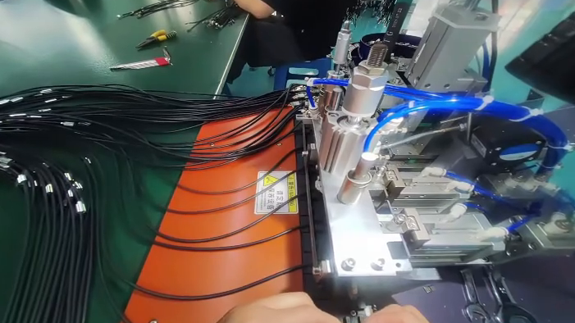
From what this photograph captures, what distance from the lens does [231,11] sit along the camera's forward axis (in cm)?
96.6

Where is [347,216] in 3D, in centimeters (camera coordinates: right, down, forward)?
(5.0, 6.0, 21.4)

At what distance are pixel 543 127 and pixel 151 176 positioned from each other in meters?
0.425

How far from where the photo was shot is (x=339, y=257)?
0.189 m

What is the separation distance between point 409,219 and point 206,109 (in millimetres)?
388

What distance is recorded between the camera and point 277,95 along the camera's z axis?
0.476 metres

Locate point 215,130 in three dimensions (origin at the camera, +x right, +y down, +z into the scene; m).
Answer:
(-0.115, -0.067, 0.417)

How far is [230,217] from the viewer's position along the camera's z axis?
11.78 inches

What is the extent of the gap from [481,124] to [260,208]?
266 mm

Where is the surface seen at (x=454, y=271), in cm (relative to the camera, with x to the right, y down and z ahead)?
(24.2, 21.1, 37.8)

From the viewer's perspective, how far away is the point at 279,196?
0.320 metres

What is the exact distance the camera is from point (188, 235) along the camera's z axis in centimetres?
28.1

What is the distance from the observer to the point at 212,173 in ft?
1.146

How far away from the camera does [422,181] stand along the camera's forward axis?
30.8 cm

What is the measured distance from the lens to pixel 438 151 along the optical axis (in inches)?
13.78

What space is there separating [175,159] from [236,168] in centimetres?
9.0

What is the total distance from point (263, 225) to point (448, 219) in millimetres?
191
